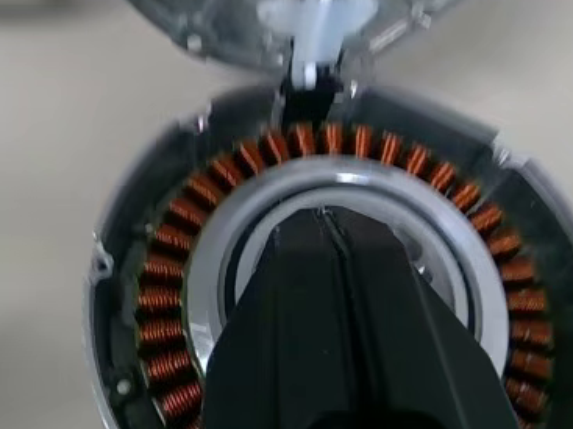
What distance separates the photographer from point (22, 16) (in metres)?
0.160

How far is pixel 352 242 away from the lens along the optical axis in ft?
0.269

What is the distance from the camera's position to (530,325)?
118 millimetres

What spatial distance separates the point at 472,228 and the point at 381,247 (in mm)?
50

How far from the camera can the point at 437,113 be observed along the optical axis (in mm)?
129

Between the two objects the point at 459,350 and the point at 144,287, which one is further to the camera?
the point at 144,287

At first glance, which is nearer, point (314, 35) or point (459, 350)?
point (459, 350)

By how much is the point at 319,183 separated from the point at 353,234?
38mm

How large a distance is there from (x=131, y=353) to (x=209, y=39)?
2.34 inches

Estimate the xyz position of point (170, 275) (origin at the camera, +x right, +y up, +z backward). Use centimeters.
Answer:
(-2.1, -1.1, -11.2)

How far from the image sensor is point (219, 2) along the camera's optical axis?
0.370 feet

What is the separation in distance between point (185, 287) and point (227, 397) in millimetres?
51

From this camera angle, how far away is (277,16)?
0.383 ft

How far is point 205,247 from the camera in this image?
0.113 metres

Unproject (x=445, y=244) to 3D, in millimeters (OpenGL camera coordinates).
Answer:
(31, -6, -122)

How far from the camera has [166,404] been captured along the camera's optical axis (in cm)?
10.3

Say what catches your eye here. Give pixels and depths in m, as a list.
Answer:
- motor housing (166, 311): 0.109 m

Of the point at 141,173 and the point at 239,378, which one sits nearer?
the point at 239,378
